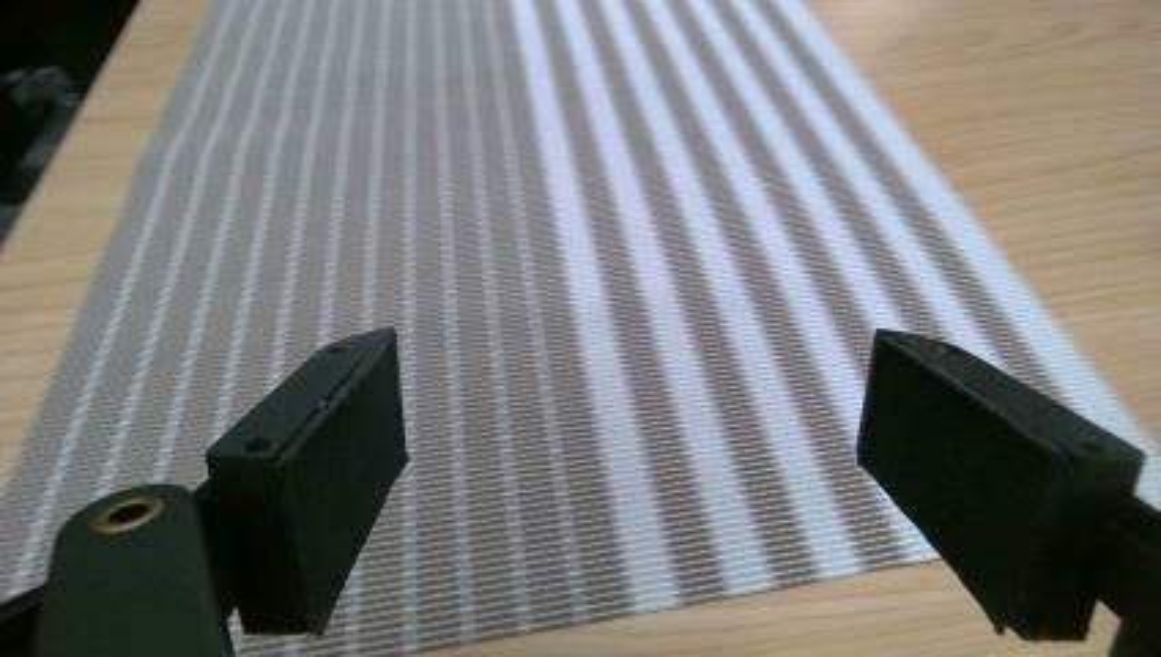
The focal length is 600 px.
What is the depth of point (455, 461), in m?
0.156
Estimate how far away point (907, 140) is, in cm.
24.0
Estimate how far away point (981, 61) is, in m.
0.278
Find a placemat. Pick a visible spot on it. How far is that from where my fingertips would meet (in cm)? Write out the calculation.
Where the fingertips would meet: at (631, 368), depth ≈ 11.4 cm
Placemat: at (549, 275), depth ≈ 19.4 cm
Ahead = object depth - fingertip depth = 19.4 - 11.4 = 8.0 cm
Right of the fingertips ≈ -2.0 cm
Down from the fingertips ≈ -2.5 cm
Total distance = sqrt(ahead^2 + right^2 + down^2) = sqrt(8.0^2 + (-2.0)^2 + (-2.5)^2) = 8.6 cm
